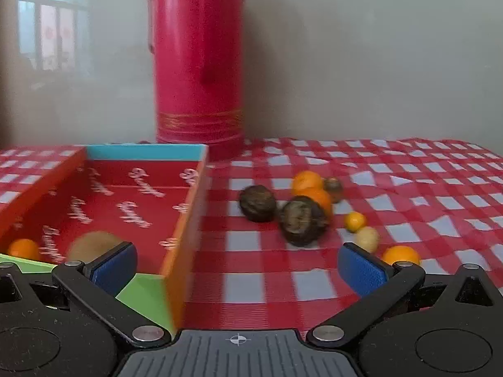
**Question:** If I stand where the camera is, which way do I move my hand to go from the orange @ (401, 253) to the brown kiwi-like fruit @ (303, 221), right or left?
**Answer:** Left.

**Question:** Placing cropped thumbnails of the orange @ (401, 253) and the brown kiwi-like fruit @ (303, 221) side by side in their original left-to-right order, which would be at the left end, the orange @ (401, 253) or the brown kiwi-like fruit @ (303, 221)?
**Answer:** The brown kiwi-like fruit.

